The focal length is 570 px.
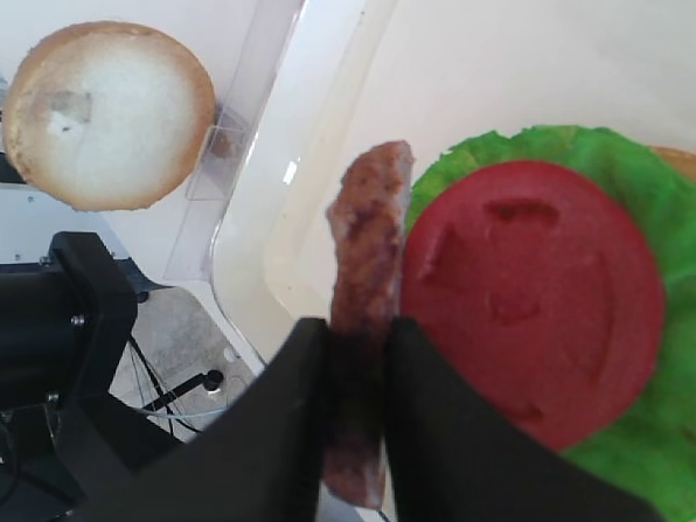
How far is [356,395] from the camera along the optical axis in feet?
0.36

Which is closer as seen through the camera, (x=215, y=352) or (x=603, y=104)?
(x=603, y=104)

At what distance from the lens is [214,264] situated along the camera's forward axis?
0.29m

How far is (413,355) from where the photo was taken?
0.10 metres

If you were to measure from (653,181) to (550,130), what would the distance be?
3.4 centimetres

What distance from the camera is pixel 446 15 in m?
0.21

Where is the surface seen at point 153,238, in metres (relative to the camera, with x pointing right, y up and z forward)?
(-0.129, 0.015, 0.383)

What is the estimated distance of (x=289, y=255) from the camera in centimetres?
28.9

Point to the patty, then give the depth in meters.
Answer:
(371,234), 0.107 meters

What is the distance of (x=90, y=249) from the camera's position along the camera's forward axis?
1.484ft

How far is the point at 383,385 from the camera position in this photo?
11.1 centimetres

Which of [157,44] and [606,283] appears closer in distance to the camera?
[606,283]

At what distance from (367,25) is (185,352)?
7.039 feet

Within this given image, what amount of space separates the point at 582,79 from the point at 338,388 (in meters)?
0.13

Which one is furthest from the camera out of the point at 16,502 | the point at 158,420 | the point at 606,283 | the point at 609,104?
the point at 16,502

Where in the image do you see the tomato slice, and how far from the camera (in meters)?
[541, 292], 0.141 meters

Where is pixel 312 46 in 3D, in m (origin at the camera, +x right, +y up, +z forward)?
(-0.016, 0.097, 0.255)

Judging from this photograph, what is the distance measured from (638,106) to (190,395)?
2227 mm

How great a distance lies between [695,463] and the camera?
0.441 ft
